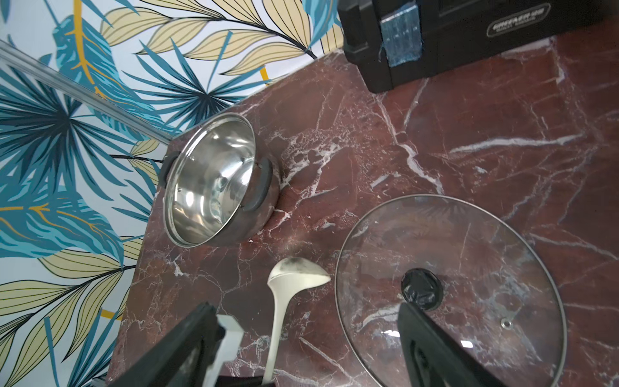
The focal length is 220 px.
closest to fingertips between the spoon at [295, 274] and the lid at [428, 250]: The spoon
L/R offset from the jaws to the black knob at [422, 288]: Right: 133 millimeters
the black knob at [422, 288] offset from the fingertips along pointing direction: 113 millimeters
